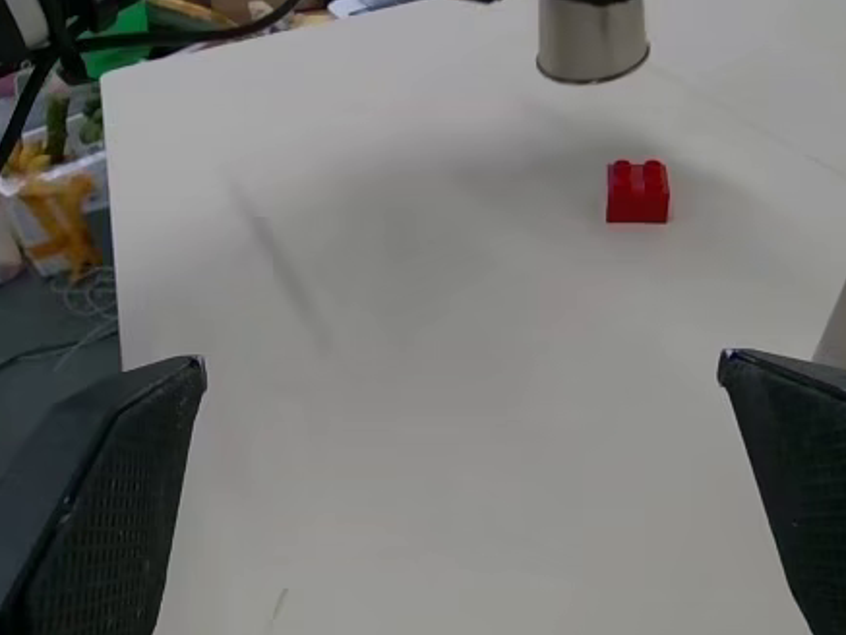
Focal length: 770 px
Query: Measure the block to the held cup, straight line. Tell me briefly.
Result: I'd say 9.2 centimetres.
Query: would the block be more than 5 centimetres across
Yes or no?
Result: no
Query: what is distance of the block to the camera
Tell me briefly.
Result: Roughly 38.0 centimetres from the viewpoint.
